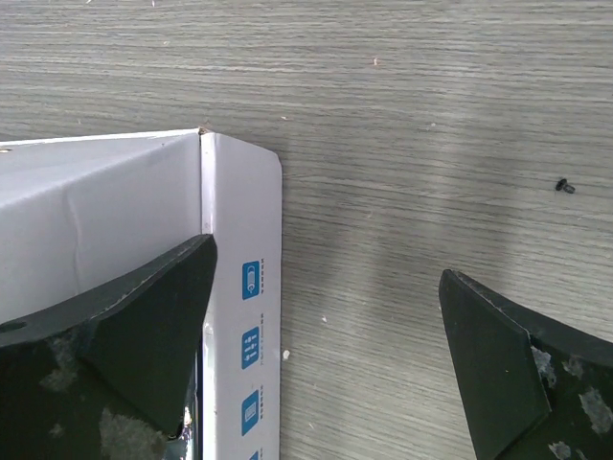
From where the camera stands, is point 45,348 or point 214,25 closer? Tell me briefly. Point 45,348 is nearer the lens.
From where the camera stands, is point 3,101 or point 127,88 closer? Tell me briefly. Point 127,88 is nearer the lens.
From where the camera stands, is point 165,213 or point 286,36 closer? Tell me briefly. Point 165,213 is nearer the lens.
